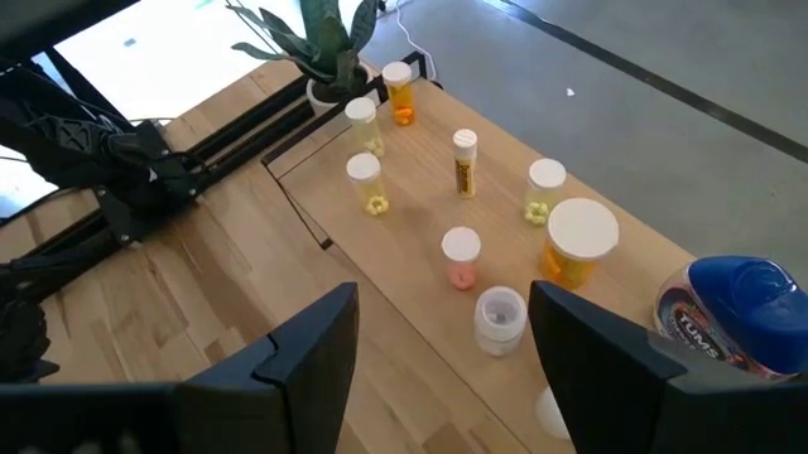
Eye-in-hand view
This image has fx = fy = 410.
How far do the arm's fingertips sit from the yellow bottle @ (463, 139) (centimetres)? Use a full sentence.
From the fingertips, the distance to the yellow bottle @ (463, 139) comes to 22.2 cm.
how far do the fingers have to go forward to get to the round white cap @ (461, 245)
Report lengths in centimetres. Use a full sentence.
Only counting the approach direction, the round white cap @ (461, 245) is forward of the fingertip plane by 16.3 cm.
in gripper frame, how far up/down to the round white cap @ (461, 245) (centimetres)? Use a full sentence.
The TCP, moving up or down in gripper coordinates to center on the round white cap @ (461, 245), needs to go 5.4 cm down.
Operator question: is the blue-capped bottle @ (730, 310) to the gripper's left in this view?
no
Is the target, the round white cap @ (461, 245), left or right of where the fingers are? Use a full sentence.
In the photo, the round white cap @ (461, 245) is found to the right of the gripper.
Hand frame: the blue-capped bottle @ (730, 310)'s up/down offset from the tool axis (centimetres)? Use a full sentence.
In the eye-in-hand camera, the up/down gap between the gripper's aim and the blue-capped bottle @ (730, 310) is 6.1 cm down.
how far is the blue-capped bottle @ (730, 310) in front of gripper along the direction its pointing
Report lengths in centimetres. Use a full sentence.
To be level with the blue-capped bottle @ (730, 310), the gripper must still advance 9.1 cm.
